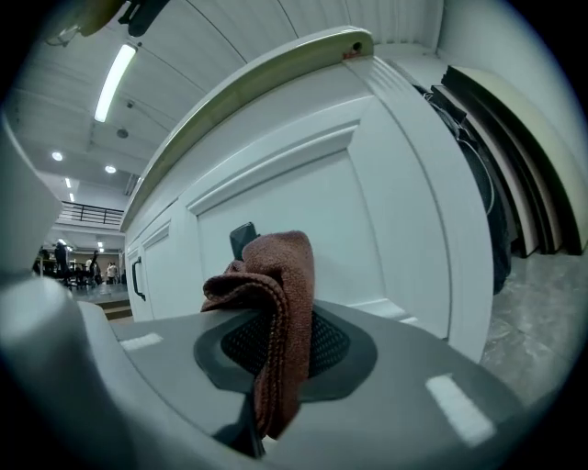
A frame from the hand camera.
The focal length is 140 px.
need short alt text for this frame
Brown cloth at a robot gripper in front of a white cabinet.
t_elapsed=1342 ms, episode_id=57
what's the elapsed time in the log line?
The elapsed time is 1342 ms.
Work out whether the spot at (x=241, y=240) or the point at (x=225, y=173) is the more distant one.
The point at (x=225, y=173).
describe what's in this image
A fisheye wrist view shows a reddish-brown cloth held in front of a white paneled cabinet, with curved panels stacked on the right and a large room with people in the background.
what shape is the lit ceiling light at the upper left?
long, narrow strip
